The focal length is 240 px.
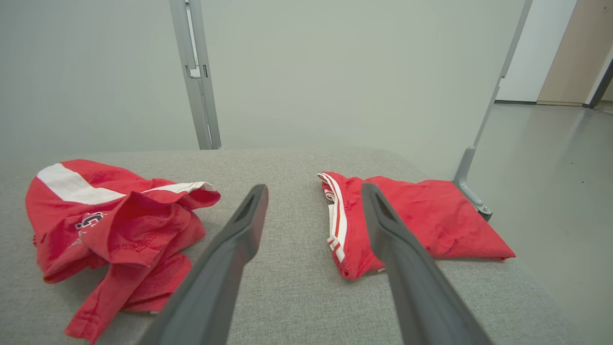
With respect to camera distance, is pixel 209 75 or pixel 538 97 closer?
pixel 209 75

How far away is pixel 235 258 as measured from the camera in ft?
0.249

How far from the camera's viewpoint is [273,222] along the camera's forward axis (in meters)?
0.295

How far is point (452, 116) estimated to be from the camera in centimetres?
83.3

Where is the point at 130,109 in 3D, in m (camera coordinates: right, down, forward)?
(-0.539, -0.190, 0.711)

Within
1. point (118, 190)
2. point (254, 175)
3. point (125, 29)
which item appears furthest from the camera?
point (125, 29)

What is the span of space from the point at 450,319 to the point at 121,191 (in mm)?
328

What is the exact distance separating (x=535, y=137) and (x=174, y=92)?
114.12 inches

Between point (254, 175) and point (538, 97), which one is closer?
point (254, 175)

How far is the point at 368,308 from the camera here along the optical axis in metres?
0.210

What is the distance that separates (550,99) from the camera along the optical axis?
9.386 ft

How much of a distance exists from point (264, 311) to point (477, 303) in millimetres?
202

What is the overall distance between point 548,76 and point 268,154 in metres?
3.901

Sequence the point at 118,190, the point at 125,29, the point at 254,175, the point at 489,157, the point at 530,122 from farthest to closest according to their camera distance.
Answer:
the point at 530,122
the point at 489,157
the point at 125,29
the point at 254,175
the point at 118,190

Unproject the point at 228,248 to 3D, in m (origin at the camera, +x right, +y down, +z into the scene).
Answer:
(-0.025, 0.025, 0.076)

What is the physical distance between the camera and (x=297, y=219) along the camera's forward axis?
0.986 ft

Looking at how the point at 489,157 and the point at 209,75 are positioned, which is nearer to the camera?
the point at 209,75

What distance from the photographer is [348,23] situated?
665 millimetres

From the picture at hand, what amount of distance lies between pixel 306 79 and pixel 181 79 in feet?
1.211

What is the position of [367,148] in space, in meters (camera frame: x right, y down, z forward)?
(0.143, -0.052, 0.545)

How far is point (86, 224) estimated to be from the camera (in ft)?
0.632

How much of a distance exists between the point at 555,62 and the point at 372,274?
3.993 m

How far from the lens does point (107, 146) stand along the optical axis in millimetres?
758
